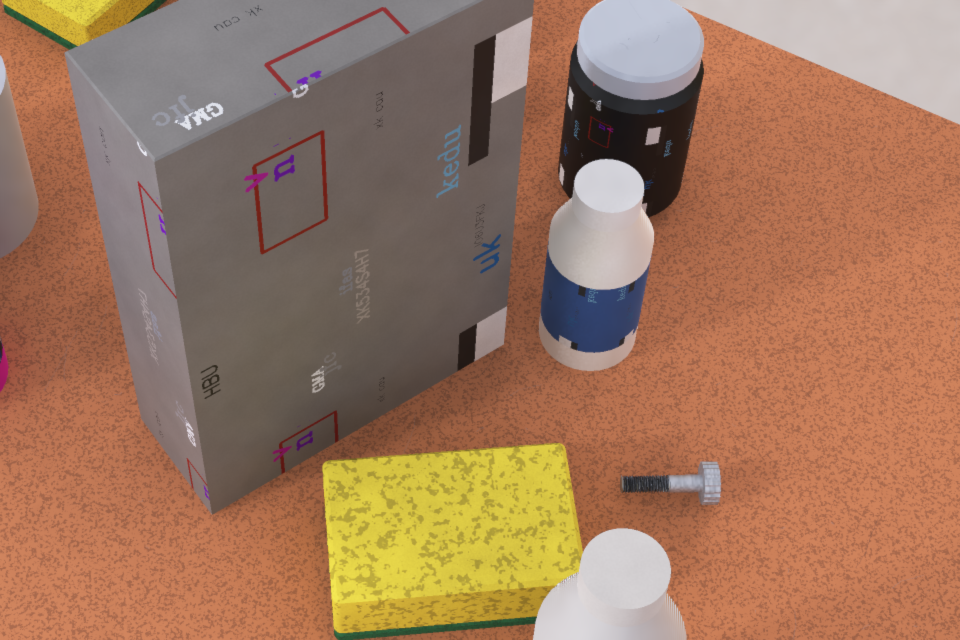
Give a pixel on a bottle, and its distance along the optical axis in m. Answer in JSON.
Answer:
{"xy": [596, 268], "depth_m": 0.771}

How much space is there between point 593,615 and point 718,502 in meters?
0.203

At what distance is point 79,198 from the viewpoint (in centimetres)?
88.0

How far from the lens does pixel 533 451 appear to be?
76.1 centimetres

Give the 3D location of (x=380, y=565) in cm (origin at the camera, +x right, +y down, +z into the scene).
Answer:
(-4.1, 10.0, 72.6)

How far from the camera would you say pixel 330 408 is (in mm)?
777

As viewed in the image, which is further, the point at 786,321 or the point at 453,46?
the point at 786,321

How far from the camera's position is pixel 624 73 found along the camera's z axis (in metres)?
0.803

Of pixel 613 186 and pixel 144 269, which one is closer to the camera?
pixel 144 269

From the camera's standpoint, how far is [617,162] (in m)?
0.767

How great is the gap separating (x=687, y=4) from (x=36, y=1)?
1.413 meters

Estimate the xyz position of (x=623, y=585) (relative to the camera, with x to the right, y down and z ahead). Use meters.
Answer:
(0.047, 0.087, 0.584)

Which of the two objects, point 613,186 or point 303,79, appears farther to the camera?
point 613,186

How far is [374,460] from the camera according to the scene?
75.5 centimetres

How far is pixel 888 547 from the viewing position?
782 mm

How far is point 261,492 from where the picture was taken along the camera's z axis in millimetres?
786

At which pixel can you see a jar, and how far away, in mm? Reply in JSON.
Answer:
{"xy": [633, 94], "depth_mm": 809}

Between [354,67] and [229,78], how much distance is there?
0.044 metres

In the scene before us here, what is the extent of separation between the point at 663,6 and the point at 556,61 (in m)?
0.128
